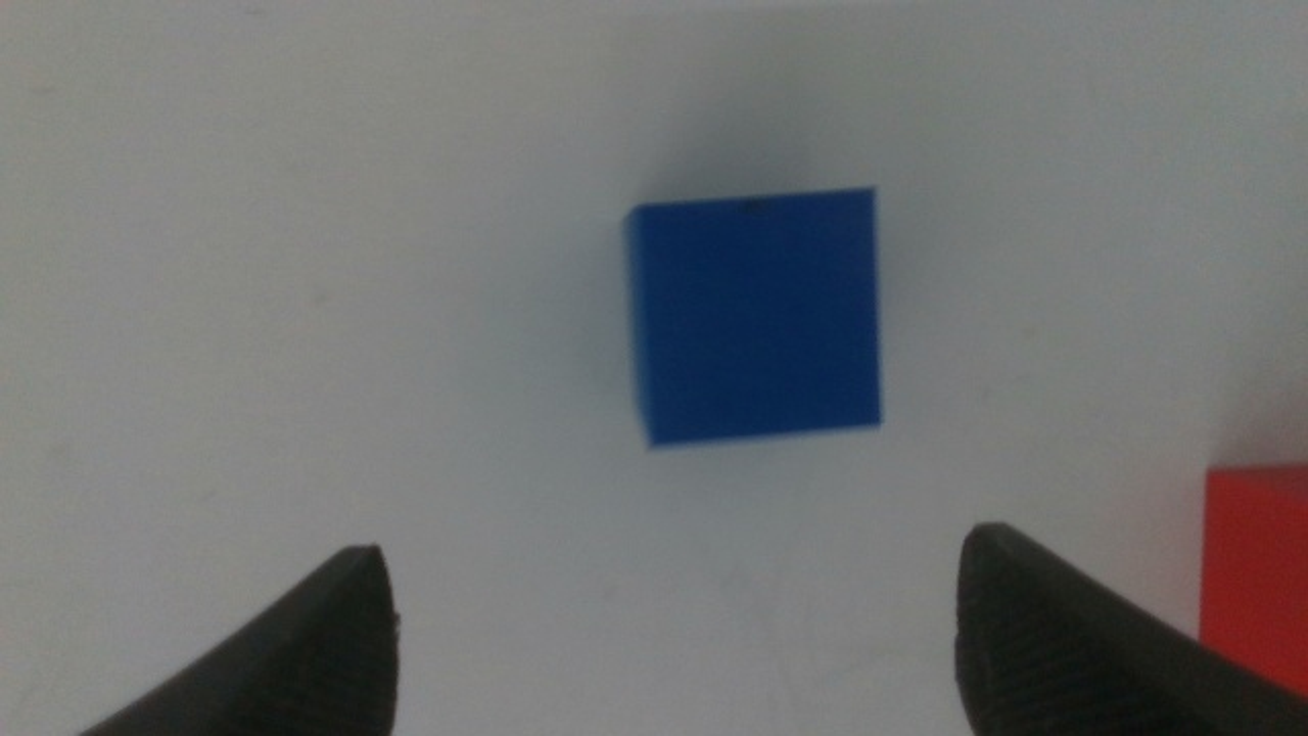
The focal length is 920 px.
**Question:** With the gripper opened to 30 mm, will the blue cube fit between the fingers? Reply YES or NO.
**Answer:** NO

